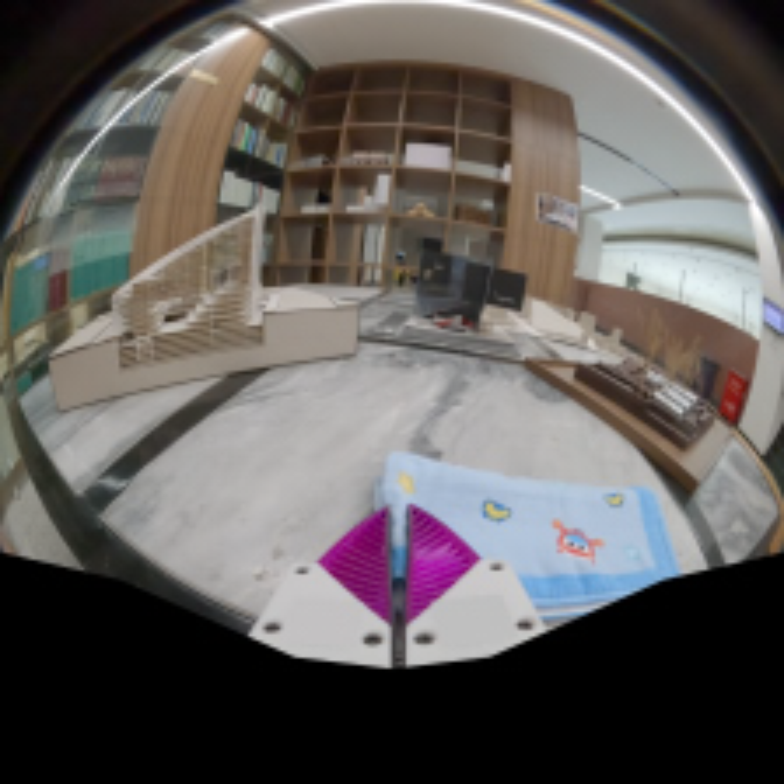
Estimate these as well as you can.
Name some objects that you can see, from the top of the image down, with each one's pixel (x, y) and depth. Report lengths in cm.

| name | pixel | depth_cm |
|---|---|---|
| white storage box | [421, 155] | 229.1 |
| book | [383, 183] | 235.8 |
| black computer monitor | [446, 285] | 84.6 |
| black computer monitor | [505, 288] | 68.1 |
| white architectural model | [201, 309] | 35.9 |
| light blue towel | [575, 551] | 16.7 |

